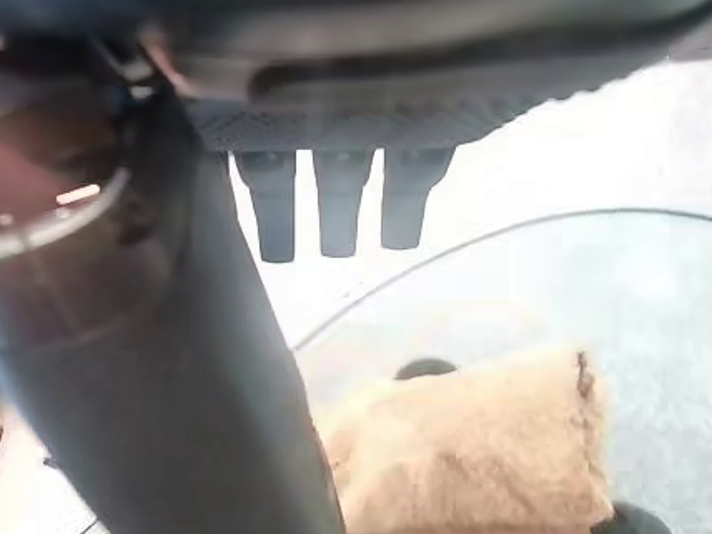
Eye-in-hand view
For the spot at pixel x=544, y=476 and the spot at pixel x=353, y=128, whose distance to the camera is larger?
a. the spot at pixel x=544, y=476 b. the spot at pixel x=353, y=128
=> a
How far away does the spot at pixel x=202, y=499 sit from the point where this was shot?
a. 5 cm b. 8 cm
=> b
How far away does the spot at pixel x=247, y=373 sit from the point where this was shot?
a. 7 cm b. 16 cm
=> a
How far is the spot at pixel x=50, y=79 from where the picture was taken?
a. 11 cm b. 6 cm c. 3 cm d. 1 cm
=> b
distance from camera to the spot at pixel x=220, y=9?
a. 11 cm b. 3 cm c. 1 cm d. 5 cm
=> d
